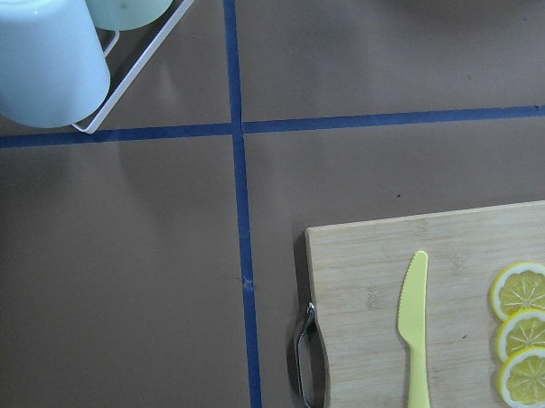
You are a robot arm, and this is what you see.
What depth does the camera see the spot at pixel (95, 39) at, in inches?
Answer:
around 9.7 inches
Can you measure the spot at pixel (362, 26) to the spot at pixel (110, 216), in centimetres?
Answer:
around 27.1 centimetres
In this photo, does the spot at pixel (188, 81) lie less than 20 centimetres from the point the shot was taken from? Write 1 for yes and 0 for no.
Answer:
0
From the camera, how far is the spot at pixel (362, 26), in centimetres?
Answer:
around 36.7 centimetres
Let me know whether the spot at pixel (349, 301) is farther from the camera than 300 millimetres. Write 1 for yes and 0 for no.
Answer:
1
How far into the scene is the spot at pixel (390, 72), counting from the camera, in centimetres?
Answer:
around 36.9 centimetres
